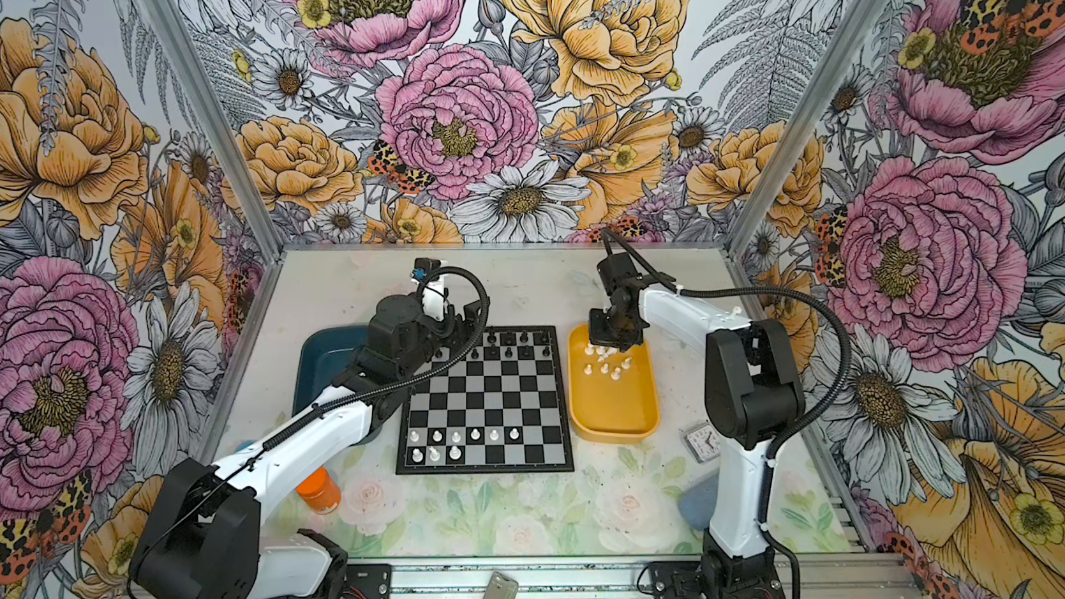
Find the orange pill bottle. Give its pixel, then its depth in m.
(319, 488), 0.758 m
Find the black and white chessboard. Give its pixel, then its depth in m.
(502, 409), 0.934 m
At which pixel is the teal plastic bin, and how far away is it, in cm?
(323, 352), 96.1 cm
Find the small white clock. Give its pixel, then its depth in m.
(700, 441), 0.889 m
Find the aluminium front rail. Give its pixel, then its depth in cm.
(593, 589), 77.1 cm
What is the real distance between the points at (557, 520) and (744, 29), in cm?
93.3
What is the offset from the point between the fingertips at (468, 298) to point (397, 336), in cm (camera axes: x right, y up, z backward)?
-8.2, -4.5, 20.0
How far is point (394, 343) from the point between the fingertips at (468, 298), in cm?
22.7
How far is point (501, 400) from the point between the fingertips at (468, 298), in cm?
24.5
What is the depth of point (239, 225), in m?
1.119
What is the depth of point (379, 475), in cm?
87.4
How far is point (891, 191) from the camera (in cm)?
80.1
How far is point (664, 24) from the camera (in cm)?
87.5
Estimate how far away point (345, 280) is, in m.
1.176
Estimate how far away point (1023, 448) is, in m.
0.613
